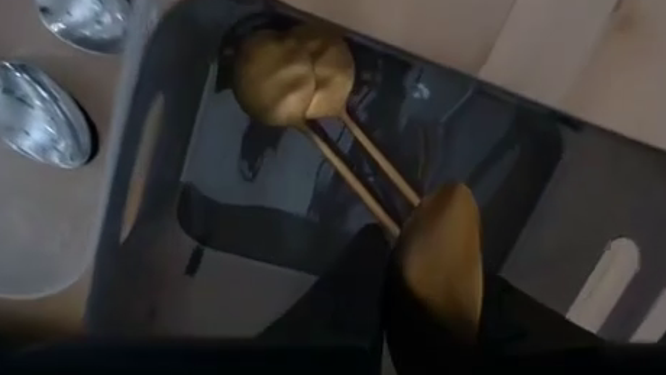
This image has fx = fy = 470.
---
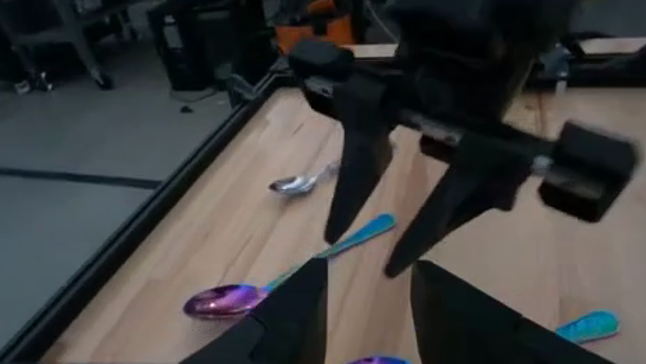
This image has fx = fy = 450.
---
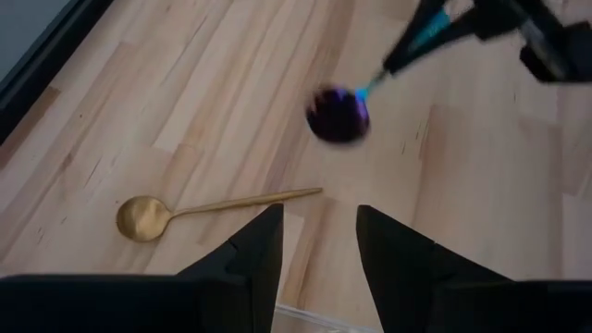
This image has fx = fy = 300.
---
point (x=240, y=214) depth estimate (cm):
27.1
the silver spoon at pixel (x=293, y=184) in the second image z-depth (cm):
48.7
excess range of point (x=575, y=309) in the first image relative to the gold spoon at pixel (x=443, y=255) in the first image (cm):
20.6
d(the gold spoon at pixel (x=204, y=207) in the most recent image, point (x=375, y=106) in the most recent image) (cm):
20.0
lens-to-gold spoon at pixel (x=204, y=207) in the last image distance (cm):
26.9
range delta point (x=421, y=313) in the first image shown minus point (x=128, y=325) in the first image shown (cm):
-17.9
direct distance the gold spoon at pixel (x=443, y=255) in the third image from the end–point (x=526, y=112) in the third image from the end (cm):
17.7
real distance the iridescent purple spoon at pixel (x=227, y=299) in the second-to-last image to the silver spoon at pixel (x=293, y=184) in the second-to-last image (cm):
16.9
